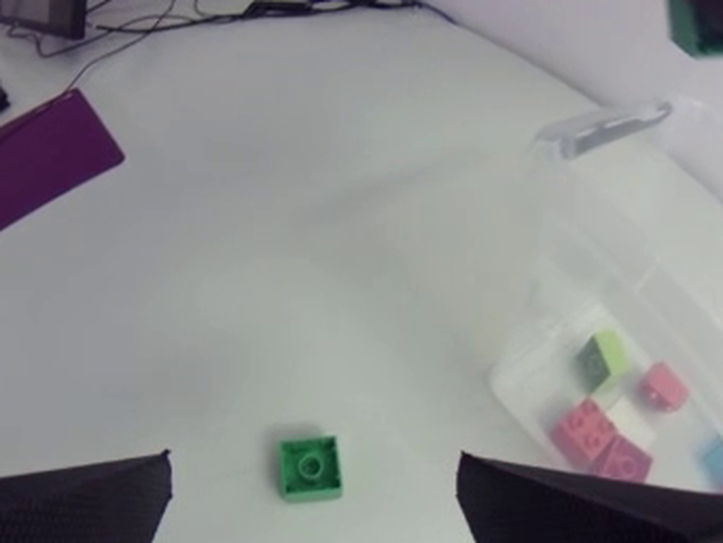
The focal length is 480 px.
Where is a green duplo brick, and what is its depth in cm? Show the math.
Location: (308, 454)
Edge pixels: (280, 472), (337, 467)
Size in the image = sqrt((337 - 280)^2 + (472 - 467)^2) = 57 px
Physical size ≈ 3.2 cm
Depth = focal length * physical size / size in the image = 480 * 3.2 / 57 = 26.9 cm
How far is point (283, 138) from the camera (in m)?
0.445
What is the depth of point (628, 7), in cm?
39.3
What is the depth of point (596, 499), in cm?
5.8
